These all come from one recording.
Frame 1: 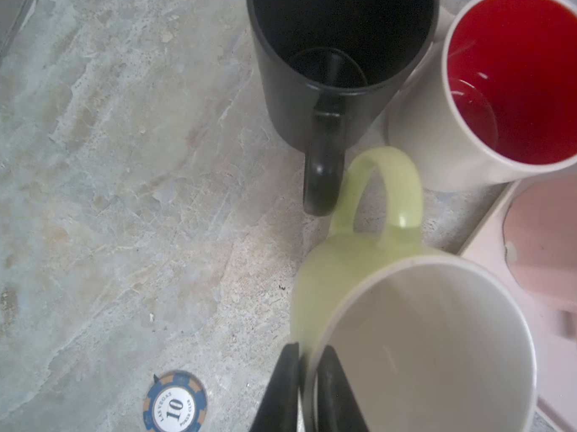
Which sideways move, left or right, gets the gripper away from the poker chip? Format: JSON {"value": "right"}
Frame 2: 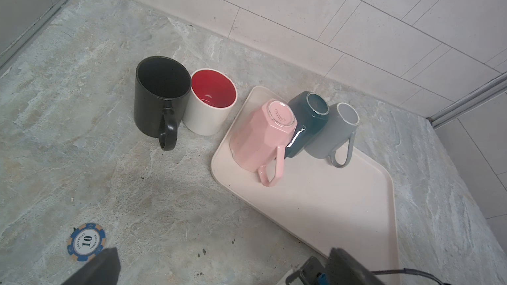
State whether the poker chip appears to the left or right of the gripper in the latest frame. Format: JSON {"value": "left"}
